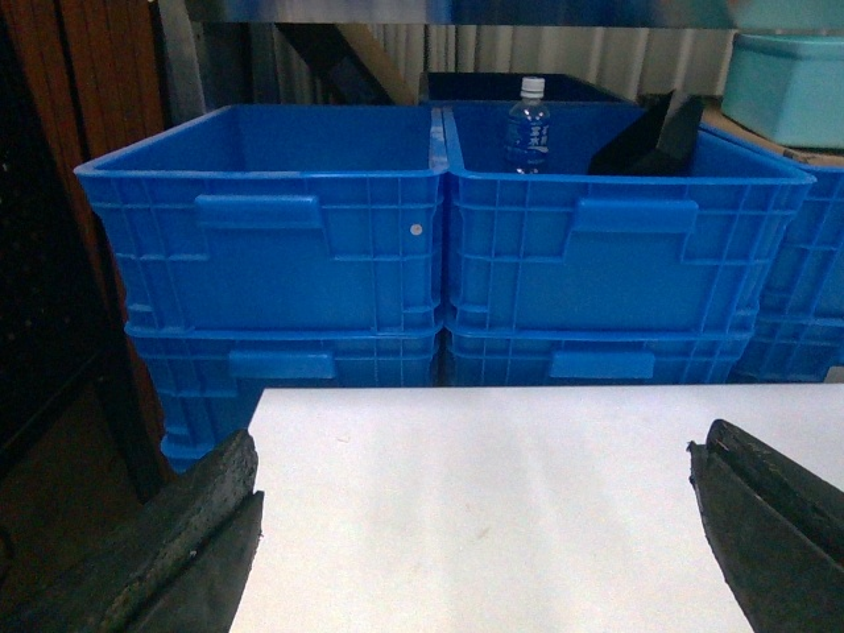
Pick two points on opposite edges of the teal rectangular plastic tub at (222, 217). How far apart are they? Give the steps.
Actual size: about 29.3 cm
Edge pixels: (100, 216), (440, 220)
Size in the image = sqrt((440 - 100)^2 + (220 - 216)^2) = 340 px
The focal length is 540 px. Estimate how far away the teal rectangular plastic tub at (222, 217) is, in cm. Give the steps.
Depth = focal length * actual size / size in the image = 540 * 29.3 / 340 = 46.5 cm
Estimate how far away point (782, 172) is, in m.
0.48
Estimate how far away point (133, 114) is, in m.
0.77
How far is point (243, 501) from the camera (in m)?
0.09
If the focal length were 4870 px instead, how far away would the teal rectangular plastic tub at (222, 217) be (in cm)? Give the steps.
Depth = focal length * actual size / size in the image = 4870 * 29.3 / 340 = 419.7 cm
